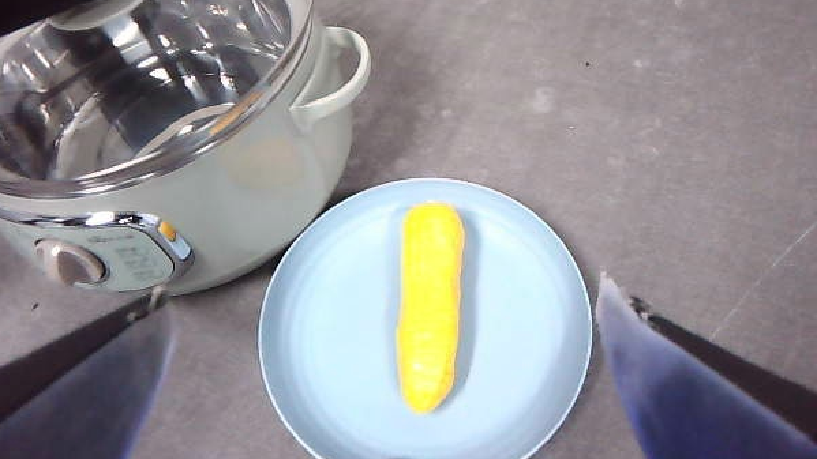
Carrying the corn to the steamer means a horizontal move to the left in the frame.
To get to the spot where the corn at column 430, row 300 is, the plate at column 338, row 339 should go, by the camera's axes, 56mm right, 30mm up and 28mm back.
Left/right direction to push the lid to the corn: right.
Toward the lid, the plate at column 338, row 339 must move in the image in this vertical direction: up.
